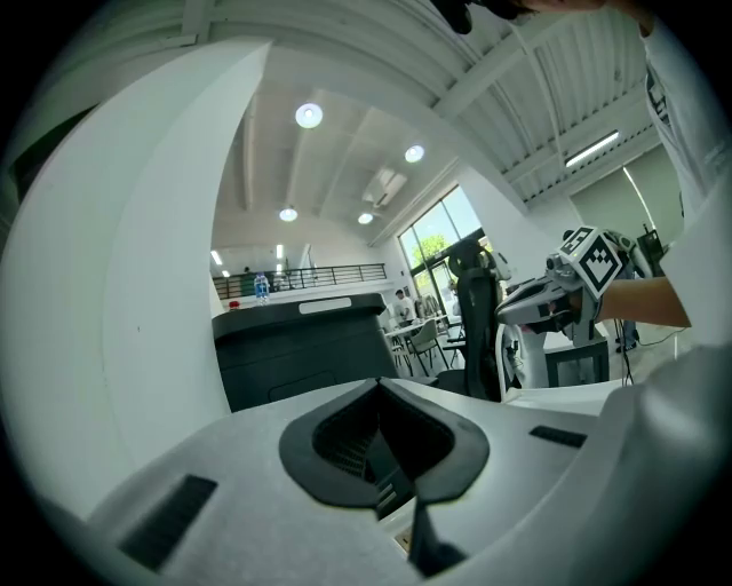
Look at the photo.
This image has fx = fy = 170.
Depth of the surface at x=275, y=309 from the viewer in cm?
31
What's the range from the camera to the surface at x=221, y=374 in cm?
27
From the surface at x=502, y=173, how far is the surface at x=414, y=285 in cm?
430
